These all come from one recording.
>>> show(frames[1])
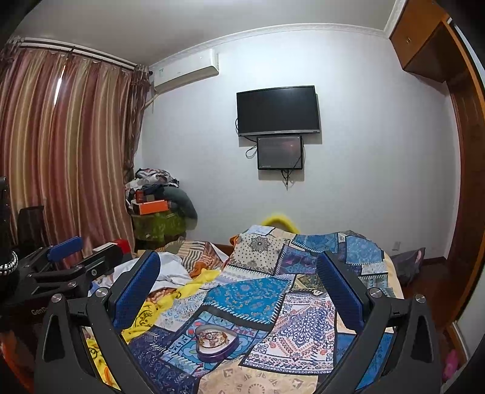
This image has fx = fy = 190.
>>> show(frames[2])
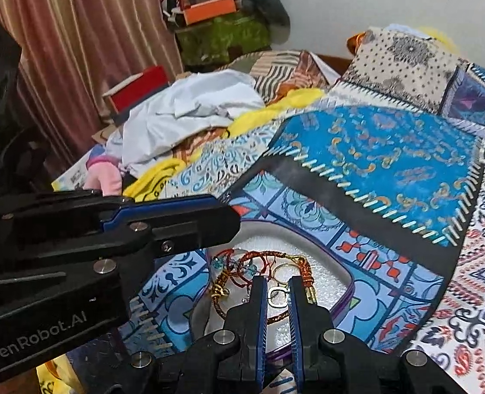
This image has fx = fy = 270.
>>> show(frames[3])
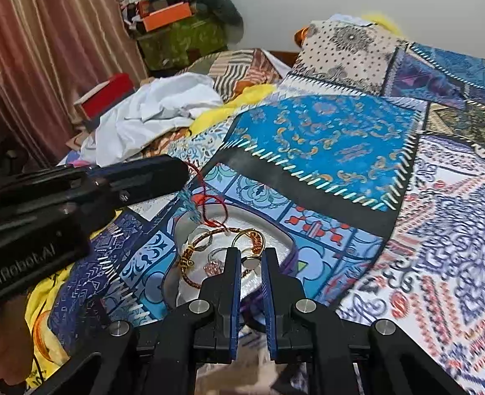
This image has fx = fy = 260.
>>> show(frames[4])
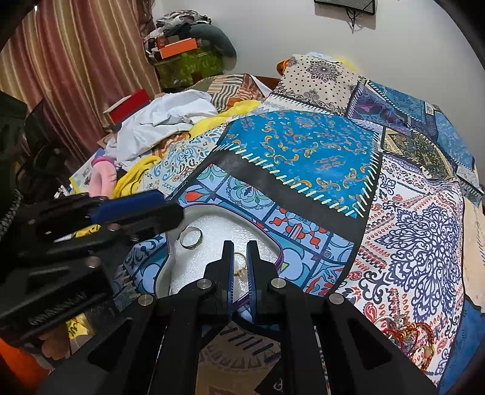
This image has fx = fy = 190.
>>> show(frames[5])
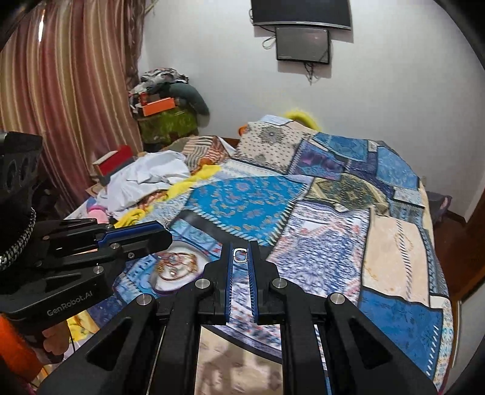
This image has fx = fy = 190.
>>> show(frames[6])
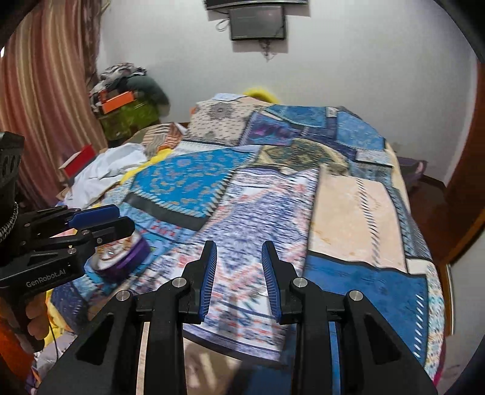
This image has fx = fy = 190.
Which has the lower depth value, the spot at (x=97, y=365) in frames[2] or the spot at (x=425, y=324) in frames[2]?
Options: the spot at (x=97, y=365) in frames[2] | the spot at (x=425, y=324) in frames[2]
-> the spot at (x=425, y=324) in frames[2]
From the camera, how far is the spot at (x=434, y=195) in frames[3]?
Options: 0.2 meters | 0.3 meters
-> 0.2 meters
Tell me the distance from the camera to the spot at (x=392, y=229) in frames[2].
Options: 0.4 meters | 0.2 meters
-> 0.2 meters
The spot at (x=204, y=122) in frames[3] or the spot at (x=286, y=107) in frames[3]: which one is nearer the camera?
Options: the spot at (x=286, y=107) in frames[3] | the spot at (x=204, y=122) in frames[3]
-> the spot at (x=286, y=107) in frames[3]
